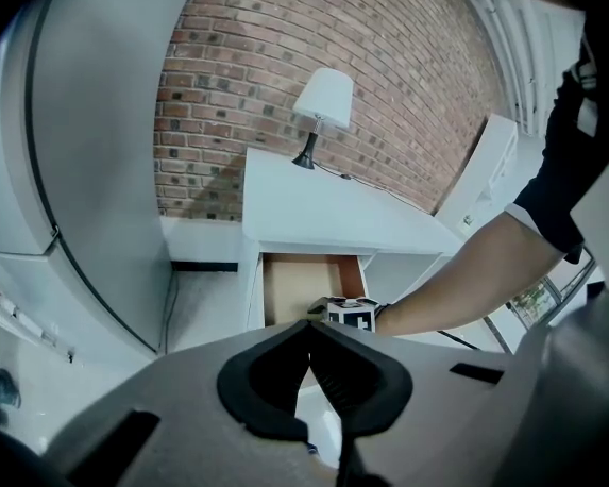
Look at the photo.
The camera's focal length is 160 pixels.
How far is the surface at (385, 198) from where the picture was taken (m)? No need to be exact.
Depth: 0.71 meters.
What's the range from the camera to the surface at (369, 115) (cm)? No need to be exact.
About 65 centimeters.
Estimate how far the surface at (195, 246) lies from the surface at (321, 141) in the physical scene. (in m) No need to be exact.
My estimate is 0.86 meters.
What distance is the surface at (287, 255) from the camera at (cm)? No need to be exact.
About 46 centimeters.
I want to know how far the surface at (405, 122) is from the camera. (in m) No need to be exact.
About 0.71 meters.
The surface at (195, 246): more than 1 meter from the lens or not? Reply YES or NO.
NO
